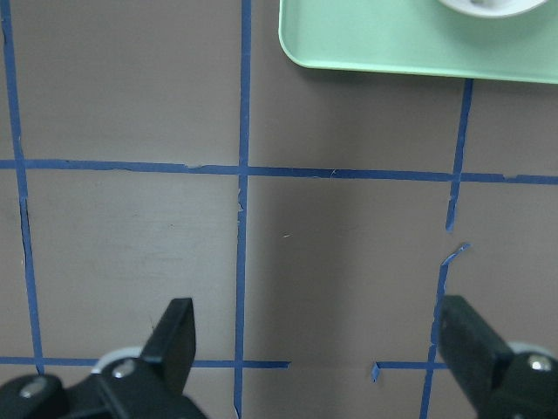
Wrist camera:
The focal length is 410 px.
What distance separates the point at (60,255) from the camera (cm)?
45.9cm
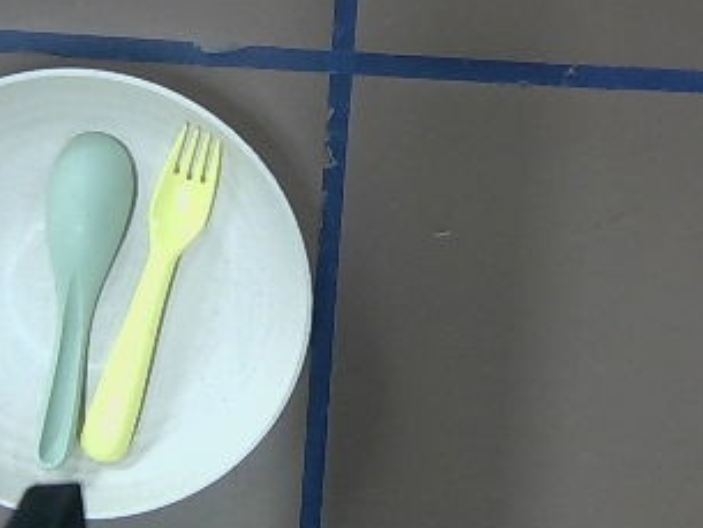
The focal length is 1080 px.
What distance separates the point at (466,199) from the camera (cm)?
48.4cm
